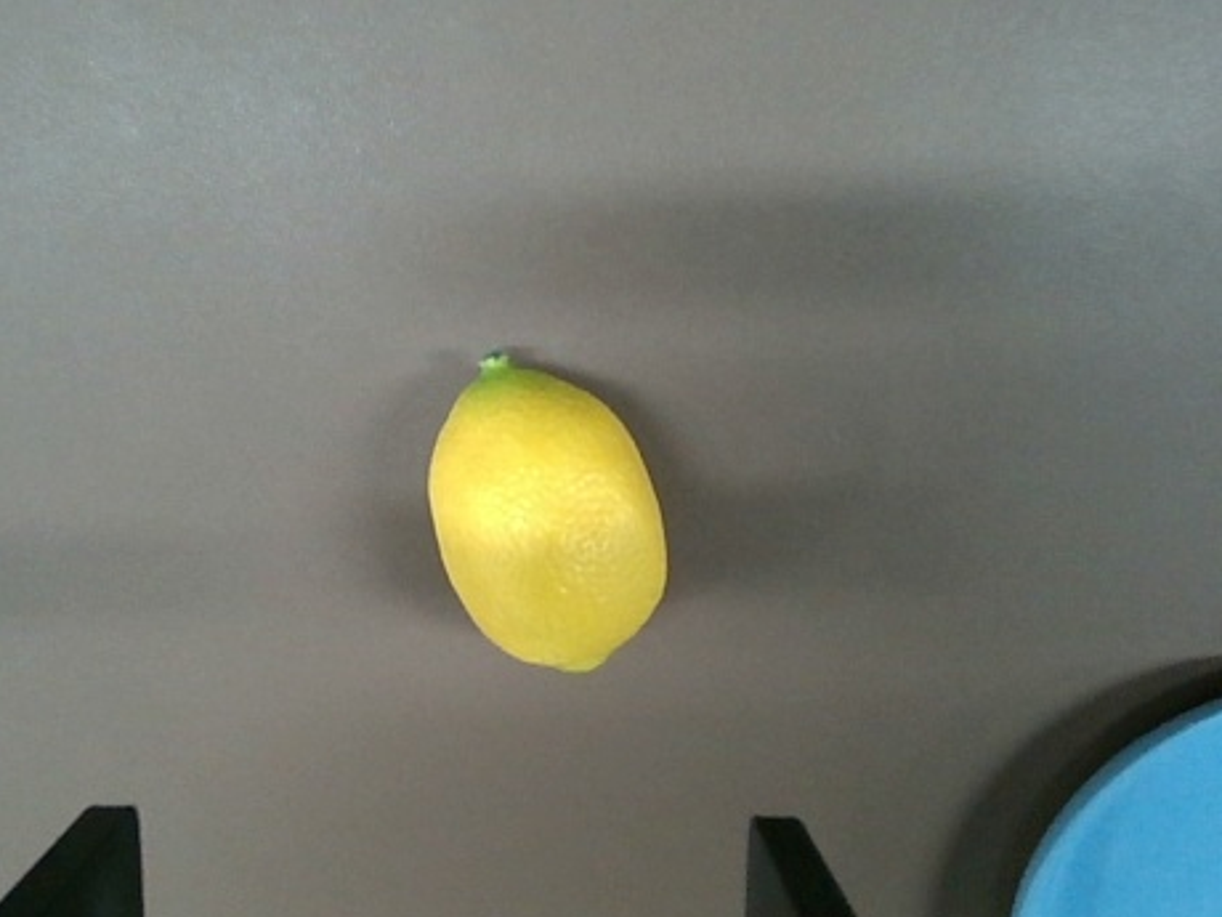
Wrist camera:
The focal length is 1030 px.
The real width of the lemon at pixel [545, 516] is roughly 7.3 cm.
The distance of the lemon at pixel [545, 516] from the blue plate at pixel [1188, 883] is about 28.1 cm.
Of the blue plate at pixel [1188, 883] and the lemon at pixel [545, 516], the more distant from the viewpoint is the blue plate.
